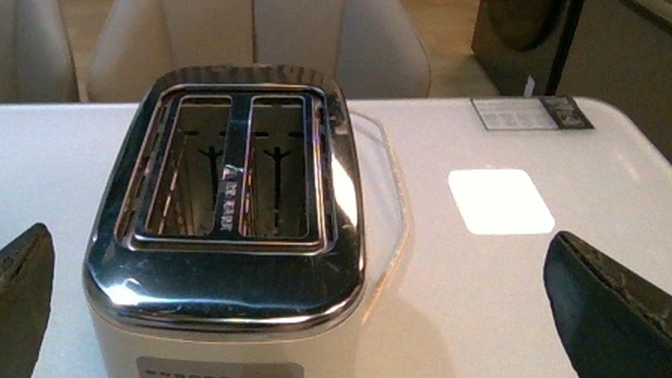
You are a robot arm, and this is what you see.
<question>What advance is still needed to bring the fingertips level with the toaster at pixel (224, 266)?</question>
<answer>About 14.7 cm.</answer>
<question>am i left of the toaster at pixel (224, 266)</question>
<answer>Nope.</answer>
